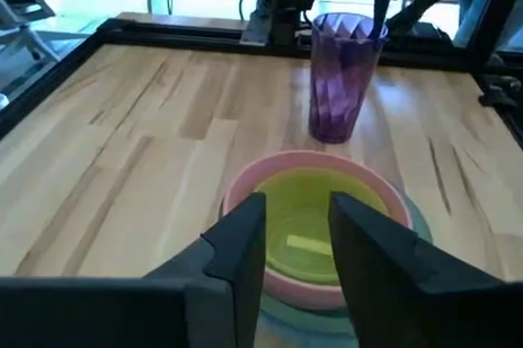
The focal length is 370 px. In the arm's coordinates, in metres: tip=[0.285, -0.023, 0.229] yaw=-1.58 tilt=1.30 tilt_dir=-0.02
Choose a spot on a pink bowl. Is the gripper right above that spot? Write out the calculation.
Pink bowl: at (247, 184)
Spot straight below the gripper: below the picture
Error right in the picture: about -0.021 m
Error up in the picture: about 0.169 m
Picture right, in the arm's axes = (cos(yaw), sin(yaw)) = (cos(-1.58), sin(-1.58)) = (-0.009, -1.000)
Picture up, in the arm's axes = (-sin(yaw), cos(yaw)) = (1.000, -0.009)
Move = error right * picture right + error up * picture up = -0.021 * (-0.009, -1.000) + 0.169 * (1.000, -0.009) = (0.169, 0.019) m
Goal = tip + move = (0.285, -0.023) + (0.169, 0.019) = (0.454, -0.004) m
Distance to move = sqrt(0.169^2 + 0.019^2) = 0.170 m
Lined up (within 0.02 m)? 0.170 >= 0.02, so no
